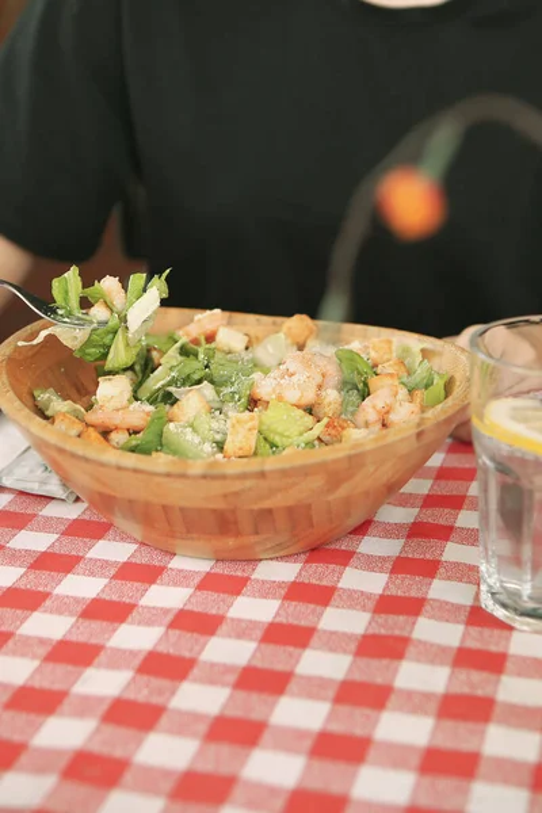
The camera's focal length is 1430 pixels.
depth of the shrimp at 290,382 - 813 mm
estimated depth of pixel 397,531 - 822 mm
sensor-to-pixel 405,34 distance - 1118 mm
point-to-point distance the green lettuce at 186,443–the shrimp at 290,382 - 74 mm
the green lettuce at 186,443 z-depth - 780 mm
depth to pixel 428,558 - 794 mm
pixel 11,603 range from camera - 763 mm
